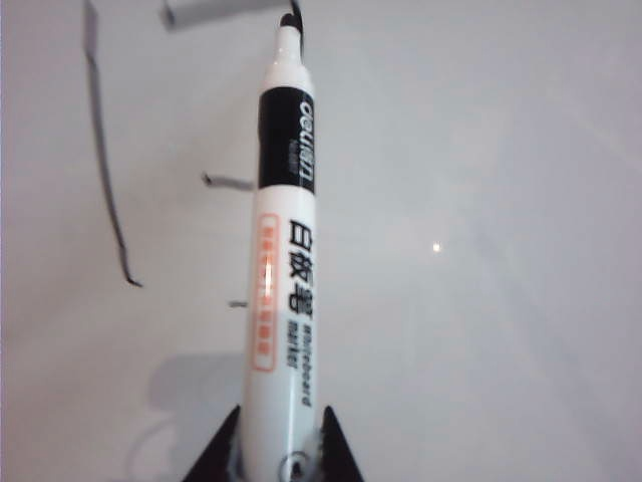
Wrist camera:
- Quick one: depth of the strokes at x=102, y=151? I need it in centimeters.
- 20.2 centimeters
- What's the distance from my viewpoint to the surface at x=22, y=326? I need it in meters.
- 0.273 meters
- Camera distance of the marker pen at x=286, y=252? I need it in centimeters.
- 9.5 centimeters
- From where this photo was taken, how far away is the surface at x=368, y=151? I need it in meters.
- 0.180 meters
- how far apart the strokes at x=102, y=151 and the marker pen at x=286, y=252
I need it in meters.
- 0.146 meters
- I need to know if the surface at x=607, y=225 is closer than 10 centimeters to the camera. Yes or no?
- no
